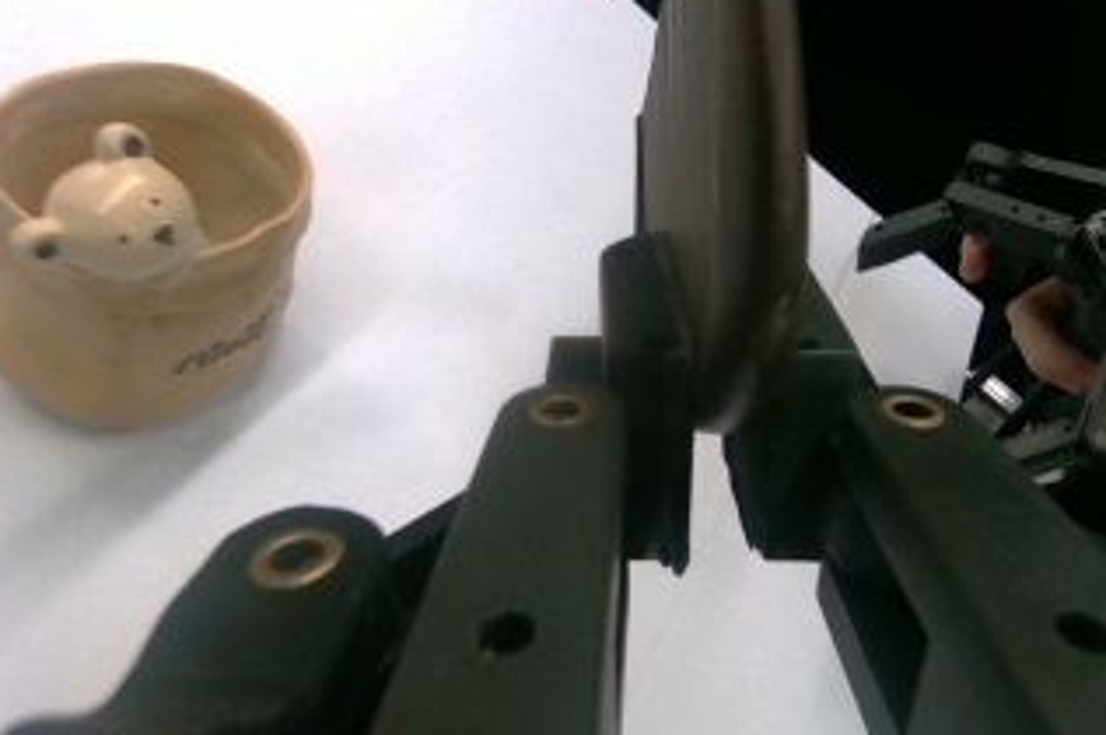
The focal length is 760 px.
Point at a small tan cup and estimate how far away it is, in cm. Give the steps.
Pixel: (110, 344)
Opposite edges: (134, 64), (134, 425)
Span in the image = 425 - 64 = 361 px
Real span: about 10.2 cm
Distance from the camera = focal length * real span / span in the image = 760 * 10.2 / 361 = 21.5 cm
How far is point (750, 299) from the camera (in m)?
0.074
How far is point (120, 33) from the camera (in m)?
0.304
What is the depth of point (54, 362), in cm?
20.2
